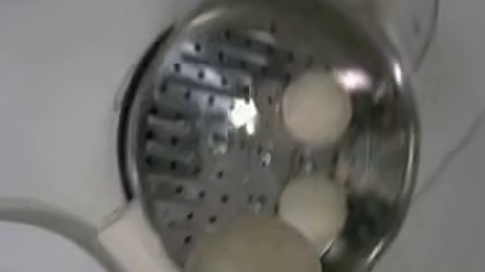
**Please work out how wide the round cream-white dough bun @ (316, 100) is.
A) 14.5 cm B) 3.6 cm C) 7.3 cm**
C)

**Please compute the straight-line distance between the round cream-white dough bun @ (316, 100) and the shiny perforated steel steamer @ (210, 156).
A) 12.7 cm B) 5.8 cm**
A)

